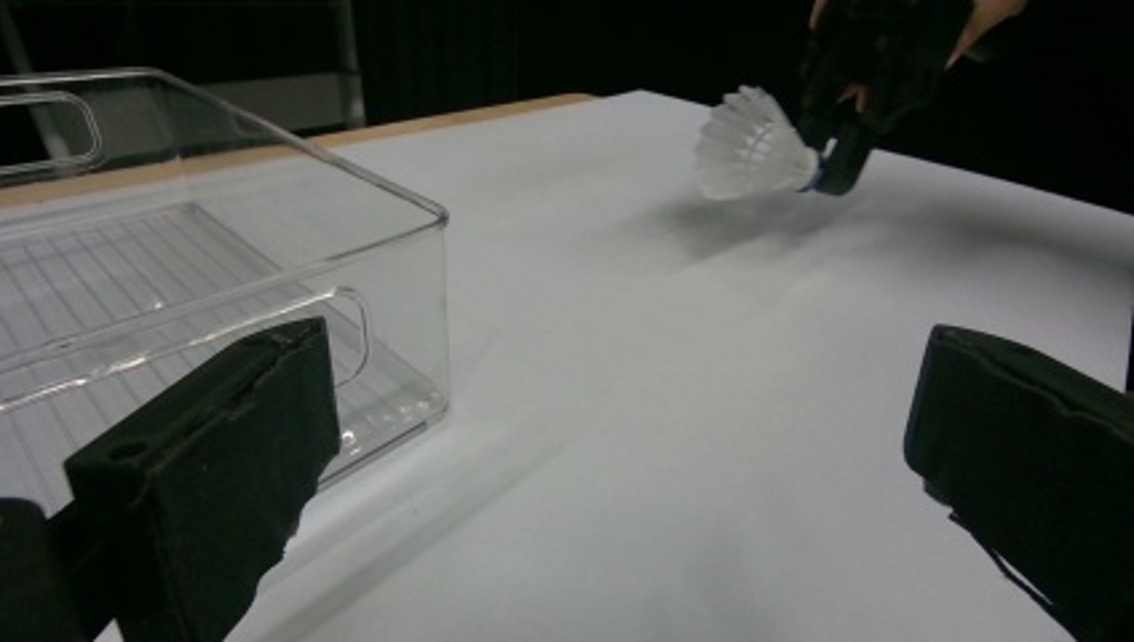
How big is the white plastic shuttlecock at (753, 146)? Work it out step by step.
True span ~ 6.0 cm
Opposite edges: (745, 86), (760, 192)
Span in pixels = sqrt((760 - 745)**2 + (192 - 86)**2) = 107 px
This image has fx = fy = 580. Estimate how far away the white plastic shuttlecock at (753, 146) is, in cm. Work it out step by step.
Depth = focal length * true span / span in pixels = 580 * 6.0 / 107 = 32.5 cm
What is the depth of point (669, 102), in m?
0.68
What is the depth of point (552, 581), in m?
0.16
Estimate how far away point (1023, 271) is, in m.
0.36
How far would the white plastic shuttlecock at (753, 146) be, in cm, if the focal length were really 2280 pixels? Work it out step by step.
Depth = focal length * true span / span in pixels = 2280 * 6.0 / 107 = 127.9 cm
